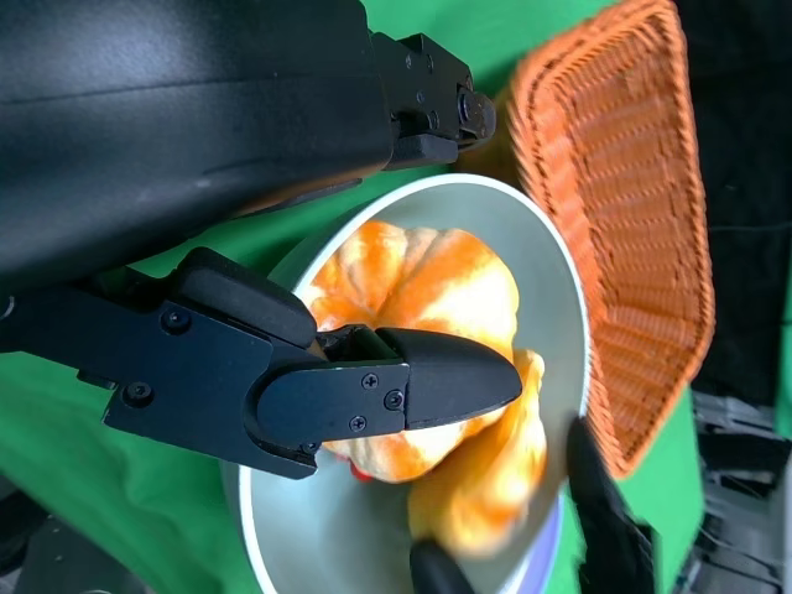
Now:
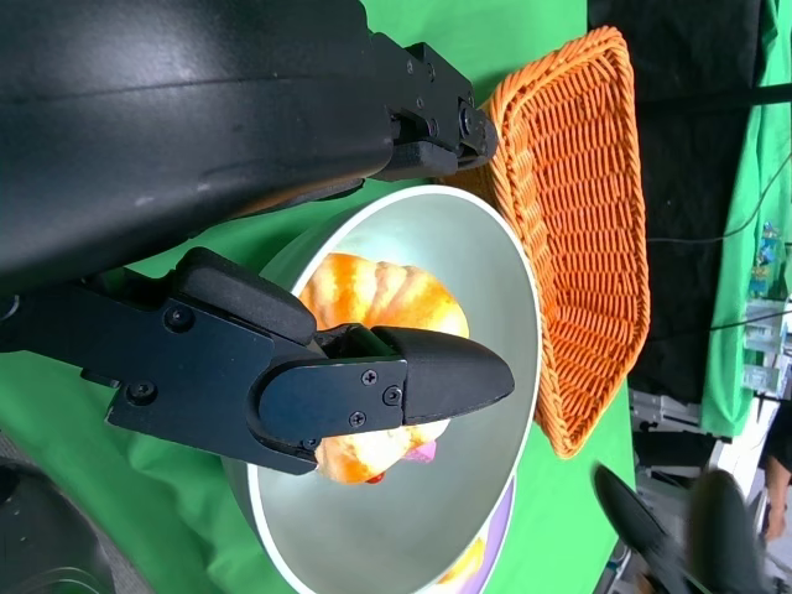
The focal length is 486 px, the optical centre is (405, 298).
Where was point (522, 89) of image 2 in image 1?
[549, 64]
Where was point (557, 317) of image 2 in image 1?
[605, 319]
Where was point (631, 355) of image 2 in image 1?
[693, 360]
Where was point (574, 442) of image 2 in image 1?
[629, 461]
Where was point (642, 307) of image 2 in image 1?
[704, 306]
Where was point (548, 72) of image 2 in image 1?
[580, 43]
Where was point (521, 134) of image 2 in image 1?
[555, 119]
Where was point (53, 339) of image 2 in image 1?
on the gripper
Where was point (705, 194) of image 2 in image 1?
[773, 176]
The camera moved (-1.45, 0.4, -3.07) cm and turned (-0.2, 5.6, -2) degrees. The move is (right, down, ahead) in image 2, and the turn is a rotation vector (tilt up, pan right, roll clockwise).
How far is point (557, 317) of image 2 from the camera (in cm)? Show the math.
Same point in image 1: (605, 319)
Lens distortion: small
Without the rotation = (605, 319) rotated by (0.2, -5.6, 2) degrees = (551, 323)
Disparity in x = 551 - 557 = -6 px, too small to triangulate
Depth ≈ 49.5 cm
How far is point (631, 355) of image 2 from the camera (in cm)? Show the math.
Same point in image 1: (693, 360)
Lens distortion: small
Without the rotation = (693, 360) rotated by (0.2, -5.6, 2) degrees = (630, 364)
Disparity in y = 364 - 355 = 9 px, too small to triangulate
Depth ≈ 46.1 cm
